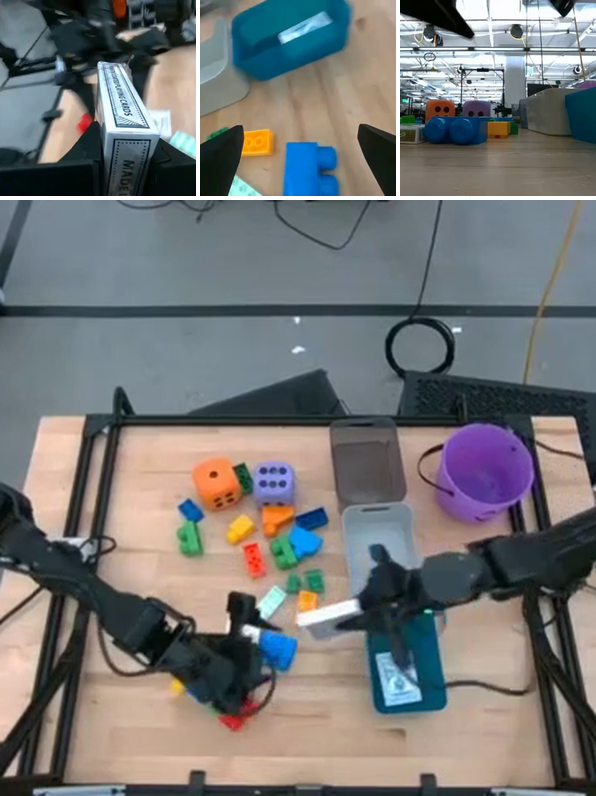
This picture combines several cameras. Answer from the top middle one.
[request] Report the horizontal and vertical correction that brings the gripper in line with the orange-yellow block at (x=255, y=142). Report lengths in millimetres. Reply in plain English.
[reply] Slide 49 mm to the left and 86 mm down.
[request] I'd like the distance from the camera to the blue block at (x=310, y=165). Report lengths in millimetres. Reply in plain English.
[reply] Its depth is about 200 mm.
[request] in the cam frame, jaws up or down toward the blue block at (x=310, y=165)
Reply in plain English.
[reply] Shift down.
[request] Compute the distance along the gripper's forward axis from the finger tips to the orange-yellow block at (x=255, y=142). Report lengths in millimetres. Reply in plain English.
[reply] 116 mm more.
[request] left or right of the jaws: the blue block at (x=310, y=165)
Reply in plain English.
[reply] Right, as far as I can tell.
